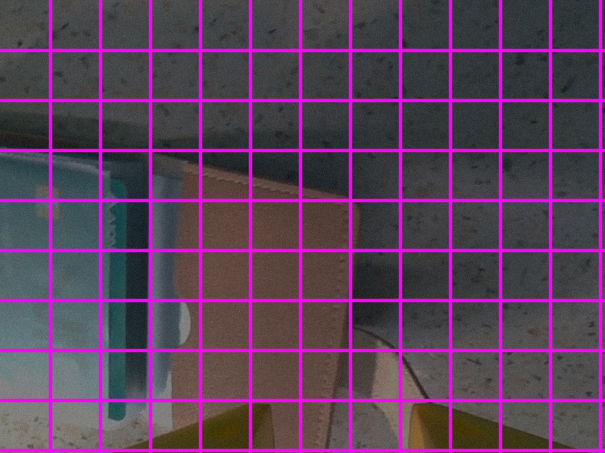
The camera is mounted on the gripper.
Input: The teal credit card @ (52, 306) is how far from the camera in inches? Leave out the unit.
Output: 6.7
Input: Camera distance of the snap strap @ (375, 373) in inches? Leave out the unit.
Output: 6.0
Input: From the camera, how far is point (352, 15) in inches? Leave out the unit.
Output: 5.7
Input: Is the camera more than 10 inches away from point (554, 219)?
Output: no
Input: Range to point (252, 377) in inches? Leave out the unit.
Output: 6.1
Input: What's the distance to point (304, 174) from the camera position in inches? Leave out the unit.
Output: 6.3
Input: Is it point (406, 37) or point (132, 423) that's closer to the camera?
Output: point (406, 37)
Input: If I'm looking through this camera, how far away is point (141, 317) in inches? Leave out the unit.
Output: 6.6
